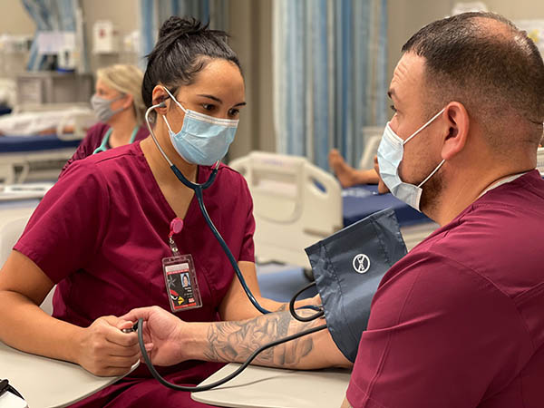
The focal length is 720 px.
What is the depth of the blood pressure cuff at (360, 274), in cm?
133.8
